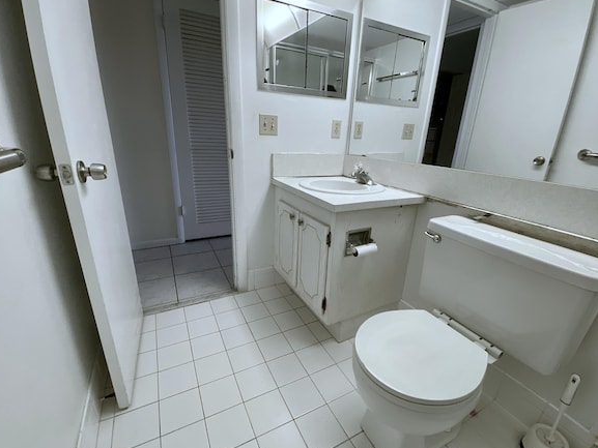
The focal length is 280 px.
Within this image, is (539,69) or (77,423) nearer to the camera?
(77,423)

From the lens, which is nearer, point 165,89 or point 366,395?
point 366,395

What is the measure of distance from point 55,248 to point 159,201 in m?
1.68

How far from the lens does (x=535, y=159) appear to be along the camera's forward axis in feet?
3.27

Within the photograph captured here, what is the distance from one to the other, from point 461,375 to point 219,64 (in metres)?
2.55

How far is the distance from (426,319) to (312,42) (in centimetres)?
156

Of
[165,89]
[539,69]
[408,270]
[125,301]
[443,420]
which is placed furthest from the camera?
[165,89]

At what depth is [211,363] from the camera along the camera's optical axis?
130 centimetres

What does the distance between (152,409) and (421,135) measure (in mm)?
1771

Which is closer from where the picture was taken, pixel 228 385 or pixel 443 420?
pixel 443 420

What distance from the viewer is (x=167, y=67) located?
6.94ft

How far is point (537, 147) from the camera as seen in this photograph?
3.28 ft

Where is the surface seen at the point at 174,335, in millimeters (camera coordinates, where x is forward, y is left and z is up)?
(1463, 653, -588)

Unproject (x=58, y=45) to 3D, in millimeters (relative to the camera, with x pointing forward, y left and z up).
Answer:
(736, 633, 473)

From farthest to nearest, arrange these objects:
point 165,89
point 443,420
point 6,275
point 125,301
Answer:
point 165,89
point 125,301
point 443,420
point 6,275

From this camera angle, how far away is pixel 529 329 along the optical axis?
2.73 feet

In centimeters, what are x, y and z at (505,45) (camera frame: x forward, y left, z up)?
(108, -81, 71)

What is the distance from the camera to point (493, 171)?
1.10 metres

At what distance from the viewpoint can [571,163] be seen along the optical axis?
91cm

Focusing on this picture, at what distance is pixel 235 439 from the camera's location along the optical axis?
99 cm

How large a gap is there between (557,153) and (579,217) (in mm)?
238

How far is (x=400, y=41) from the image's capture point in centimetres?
156

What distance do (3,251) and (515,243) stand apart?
1313mm
